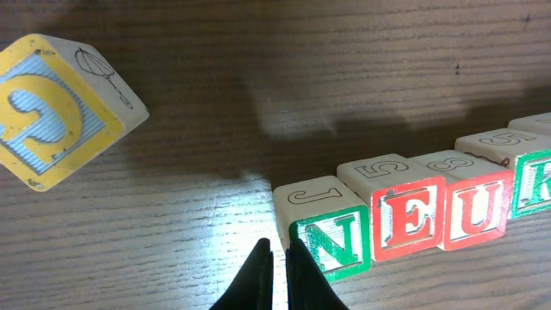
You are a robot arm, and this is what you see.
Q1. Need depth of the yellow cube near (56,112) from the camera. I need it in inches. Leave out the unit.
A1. 2.7

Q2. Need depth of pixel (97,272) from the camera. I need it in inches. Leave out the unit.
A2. 4.5

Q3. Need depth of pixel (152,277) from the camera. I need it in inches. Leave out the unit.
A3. 4.7

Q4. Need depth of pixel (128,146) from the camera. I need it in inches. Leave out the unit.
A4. 4.1

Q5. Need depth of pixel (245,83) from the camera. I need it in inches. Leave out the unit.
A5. 4.2

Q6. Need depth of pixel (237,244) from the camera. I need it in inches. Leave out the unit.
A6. 4.9

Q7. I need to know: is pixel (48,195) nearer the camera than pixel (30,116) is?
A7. no

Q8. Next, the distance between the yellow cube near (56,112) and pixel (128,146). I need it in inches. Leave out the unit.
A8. 1.4

